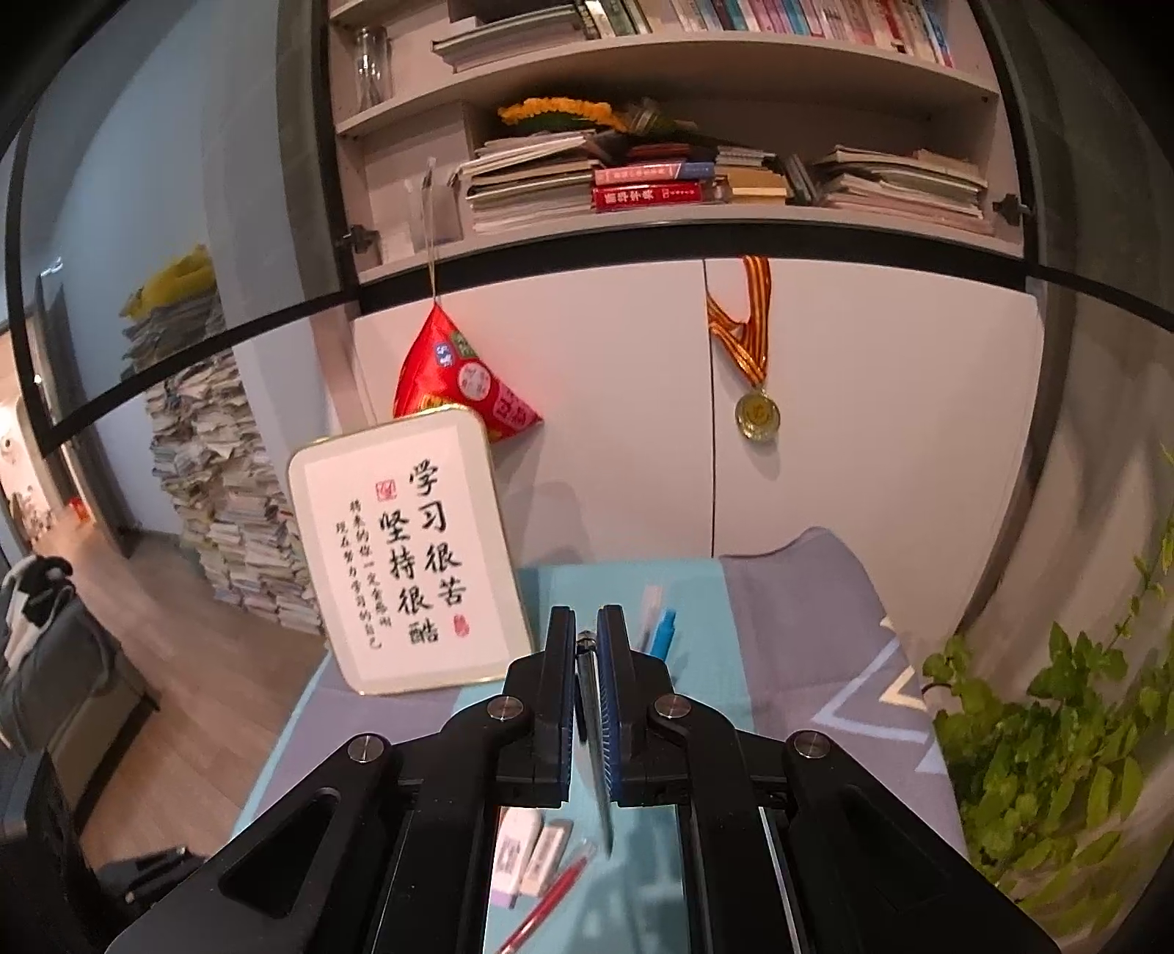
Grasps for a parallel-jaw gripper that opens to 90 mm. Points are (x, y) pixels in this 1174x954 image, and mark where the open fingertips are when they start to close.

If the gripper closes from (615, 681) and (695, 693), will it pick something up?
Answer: No

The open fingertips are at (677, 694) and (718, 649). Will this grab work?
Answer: No

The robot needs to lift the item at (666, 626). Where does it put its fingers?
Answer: [[642, 647], [690, 656]]

